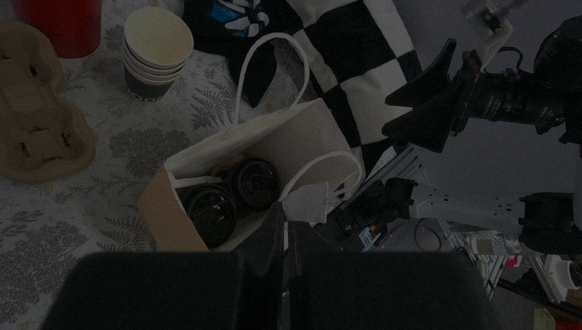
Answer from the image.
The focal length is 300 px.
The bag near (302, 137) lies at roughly 0.433 m from the camera.
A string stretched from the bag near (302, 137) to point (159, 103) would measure 0.288 m.
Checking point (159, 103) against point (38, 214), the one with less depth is point (38, 214).
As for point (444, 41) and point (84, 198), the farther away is point (444, 41).
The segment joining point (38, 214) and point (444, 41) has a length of 0.898 m.
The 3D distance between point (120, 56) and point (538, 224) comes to 0.780 m.
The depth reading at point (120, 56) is 0.520 m.
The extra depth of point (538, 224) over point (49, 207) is 0.078 m.
